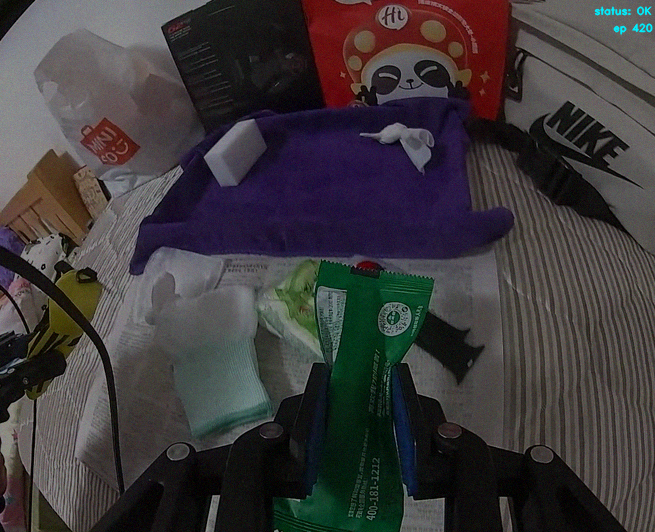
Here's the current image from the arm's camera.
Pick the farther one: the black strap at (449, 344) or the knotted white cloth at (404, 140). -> knotted white cloth
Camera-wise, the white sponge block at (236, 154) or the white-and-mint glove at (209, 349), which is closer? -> white-and-mint glove
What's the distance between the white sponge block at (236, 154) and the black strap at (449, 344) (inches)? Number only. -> 12.3
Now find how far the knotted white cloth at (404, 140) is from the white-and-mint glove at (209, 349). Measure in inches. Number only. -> 11.5
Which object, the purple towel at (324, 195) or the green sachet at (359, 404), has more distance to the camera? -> purple towel
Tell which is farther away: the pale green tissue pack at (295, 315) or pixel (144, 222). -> pixel (144, 222)
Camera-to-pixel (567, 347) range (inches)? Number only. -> 6.6
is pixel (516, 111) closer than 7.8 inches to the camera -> no
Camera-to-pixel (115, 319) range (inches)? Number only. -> 11.5
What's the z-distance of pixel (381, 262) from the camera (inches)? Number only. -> 9.8
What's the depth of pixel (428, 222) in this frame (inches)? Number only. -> 8.5
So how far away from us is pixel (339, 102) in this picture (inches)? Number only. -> 14.5
